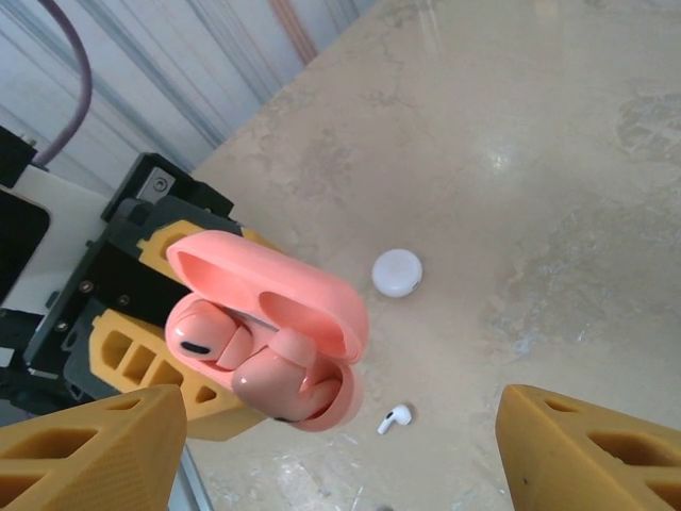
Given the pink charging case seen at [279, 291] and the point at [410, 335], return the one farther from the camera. The point at [410, 335], it's more distant.
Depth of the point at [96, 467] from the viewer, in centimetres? Somewhere near 6.3 cm.
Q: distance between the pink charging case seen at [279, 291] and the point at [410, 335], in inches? roughly 12.3 in
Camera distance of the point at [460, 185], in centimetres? That's 44.8 cm.
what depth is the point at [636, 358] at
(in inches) Around 12.1 in.
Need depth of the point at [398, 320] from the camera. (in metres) Around 0.402 m.
